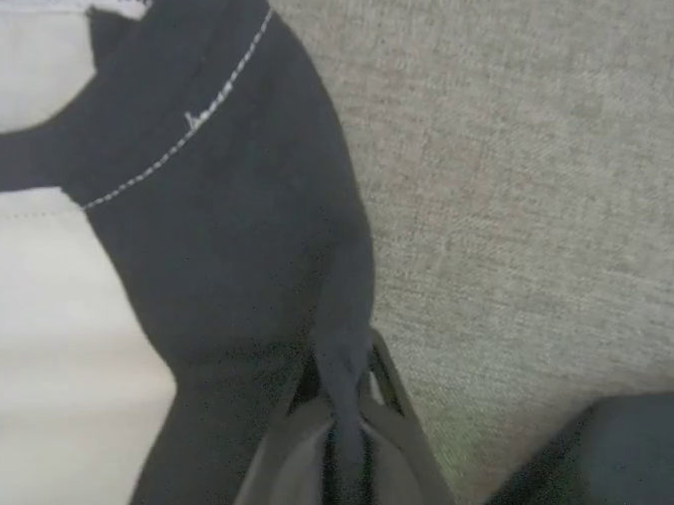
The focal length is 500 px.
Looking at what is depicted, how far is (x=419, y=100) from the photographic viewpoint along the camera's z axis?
4.12 inches

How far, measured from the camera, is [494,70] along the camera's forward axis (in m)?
0.105

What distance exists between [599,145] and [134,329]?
103 millimetres

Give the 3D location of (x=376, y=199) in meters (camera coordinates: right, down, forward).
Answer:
(0.008, -0.011, 0.103)

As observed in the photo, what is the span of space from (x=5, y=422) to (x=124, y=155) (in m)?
0.062

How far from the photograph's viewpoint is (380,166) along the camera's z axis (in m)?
0.104

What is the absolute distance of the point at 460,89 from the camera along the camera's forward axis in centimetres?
10.5

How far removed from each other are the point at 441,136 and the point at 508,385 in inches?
2.10

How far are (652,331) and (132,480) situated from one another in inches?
4.51

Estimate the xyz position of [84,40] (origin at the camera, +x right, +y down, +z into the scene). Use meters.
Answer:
(-0.054, -0.045, 0.107)

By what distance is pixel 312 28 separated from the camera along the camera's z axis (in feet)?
0.345

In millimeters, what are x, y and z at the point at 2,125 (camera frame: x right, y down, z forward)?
(-73, -28, 107)

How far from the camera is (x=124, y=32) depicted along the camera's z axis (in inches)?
4.18

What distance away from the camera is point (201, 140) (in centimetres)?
10.6

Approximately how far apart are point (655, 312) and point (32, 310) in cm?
13.0

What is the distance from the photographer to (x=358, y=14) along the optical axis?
10.5 centimetres

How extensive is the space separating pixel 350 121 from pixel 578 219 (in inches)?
2.01

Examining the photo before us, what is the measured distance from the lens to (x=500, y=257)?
0.338ft
